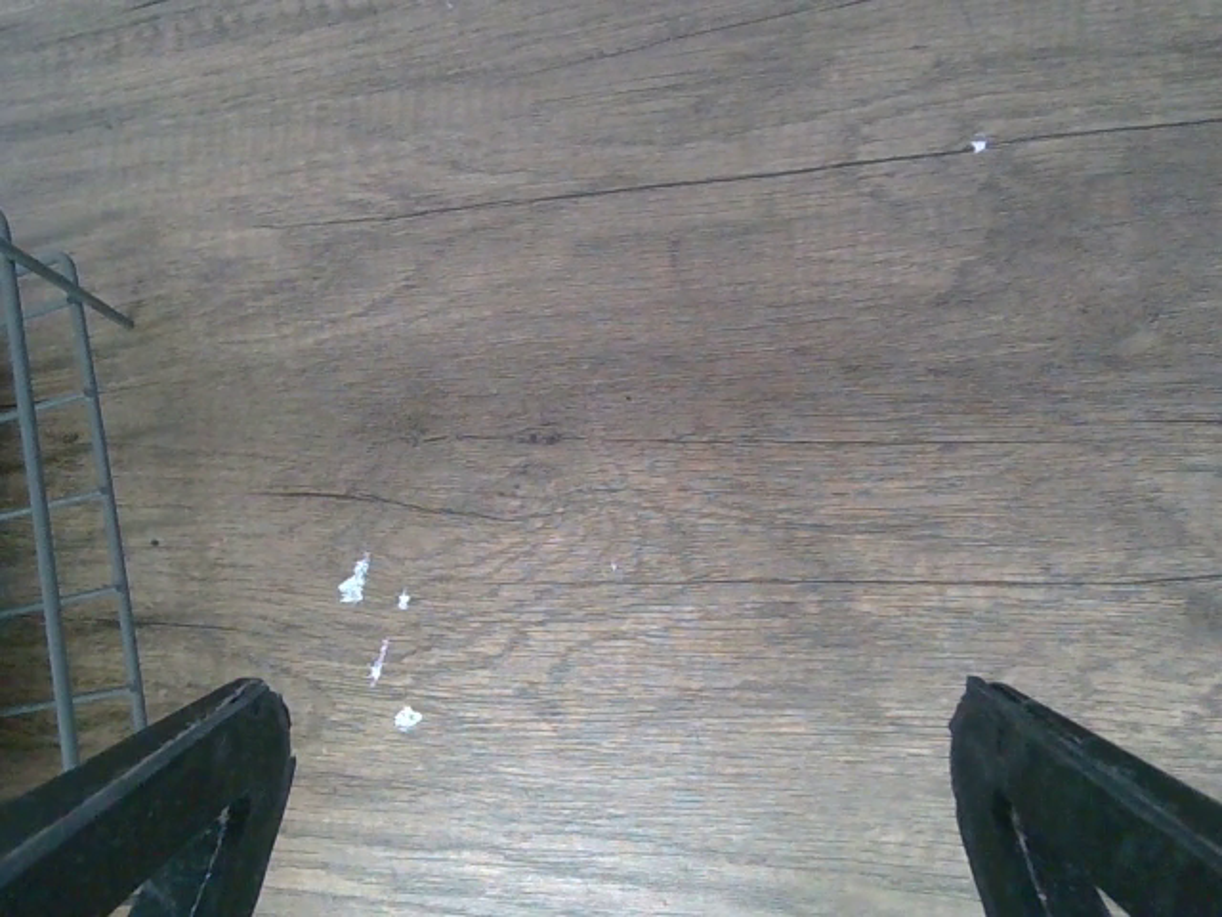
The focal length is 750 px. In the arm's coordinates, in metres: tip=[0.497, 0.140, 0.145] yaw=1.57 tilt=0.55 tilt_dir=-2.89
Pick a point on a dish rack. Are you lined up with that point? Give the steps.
Dish rack: pixel (41, 505)
Where the gripper would land: (683, 613)
Offset right in the image ≈ -0.167 m
Offset up in the image ≈ 0.030 m
Image right, in the arm's axes = (cos(yaw), sin(yaw)) = (cos(1.57), sin(1.57)) = (0.001, 1.000)
Image up, in the arm's axes = (-sin(yaw), cos(yaw)) = (-1.000, 0.001)
Move = offset right × image right + offset up × image up = -0.167 × (0.001, 1.000) + 0.030 × (-1.000, 0.001) = (-0.030, -0.167) m
Goal = tip + move = (0.497, 0.140) + (-0.030, -0.167) = (0.467, -0.027) m
Length of the move = √((-0.030)² + (-0.167)²) = 0.170 m
Lined up (within 0.02 m)? 0.170 ≥ 0.02, so no
